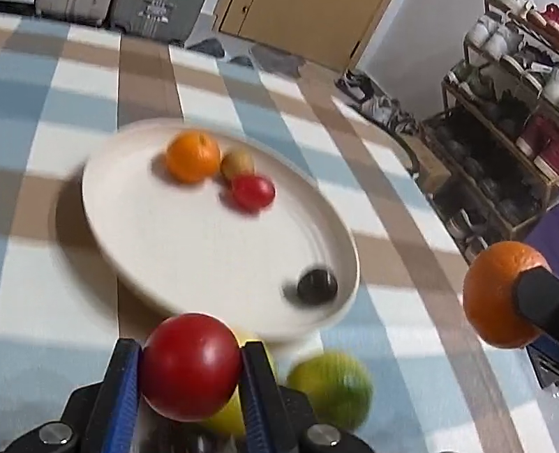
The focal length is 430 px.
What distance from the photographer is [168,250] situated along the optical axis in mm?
263

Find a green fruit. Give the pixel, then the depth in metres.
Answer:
[335,387], 0.195 metres

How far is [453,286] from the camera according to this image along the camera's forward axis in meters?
0.420

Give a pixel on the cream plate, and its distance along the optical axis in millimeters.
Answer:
(174, 251), 265 millimeters

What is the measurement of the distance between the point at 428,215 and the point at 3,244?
0.458 metres

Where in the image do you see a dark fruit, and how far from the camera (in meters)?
[174,449], 0.162 meters

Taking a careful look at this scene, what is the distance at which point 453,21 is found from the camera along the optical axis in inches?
79.40

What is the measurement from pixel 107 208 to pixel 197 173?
0.076 metres

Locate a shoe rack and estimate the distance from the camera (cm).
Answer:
(536, 104), 139.2 cm

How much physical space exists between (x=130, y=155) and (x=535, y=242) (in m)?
1.430

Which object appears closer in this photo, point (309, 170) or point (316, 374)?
point (316, 374)

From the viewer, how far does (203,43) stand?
1705mm

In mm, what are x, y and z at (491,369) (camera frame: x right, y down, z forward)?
(207, 128, 355)

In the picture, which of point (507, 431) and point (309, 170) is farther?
point (309, 170)

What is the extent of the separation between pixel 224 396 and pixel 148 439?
0.093 meters

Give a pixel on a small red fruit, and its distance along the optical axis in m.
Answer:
[252, 193], 0.318 m

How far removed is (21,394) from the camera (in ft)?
0.517

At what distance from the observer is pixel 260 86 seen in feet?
1.811

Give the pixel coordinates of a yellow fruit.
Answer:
(227, 418)

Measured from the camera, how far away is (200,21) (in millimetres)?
2053

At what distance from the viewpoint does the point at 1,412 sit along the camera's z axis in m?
0.146

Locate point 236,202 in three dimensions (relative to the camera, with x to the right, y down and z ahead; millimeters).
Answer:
(-33, -19, 330)

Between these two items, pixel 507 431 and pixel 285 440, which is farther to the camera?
pixel 507 431
